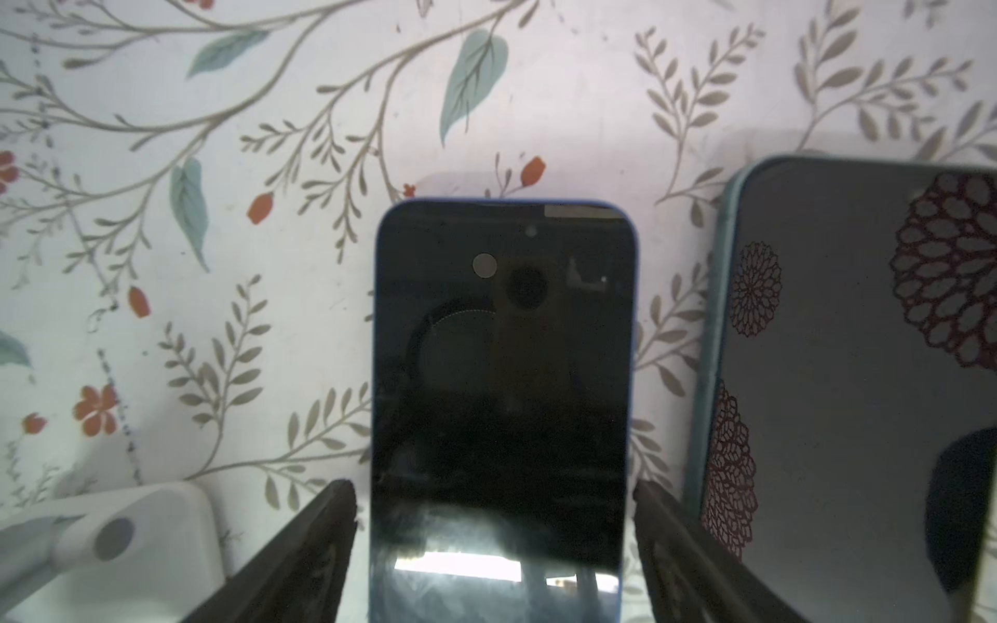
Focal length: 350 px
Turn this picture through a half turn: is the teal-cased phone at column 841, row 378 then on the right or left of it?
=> Left
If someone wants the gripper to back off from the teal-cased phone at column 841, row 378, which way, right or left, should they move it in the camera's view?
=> Left
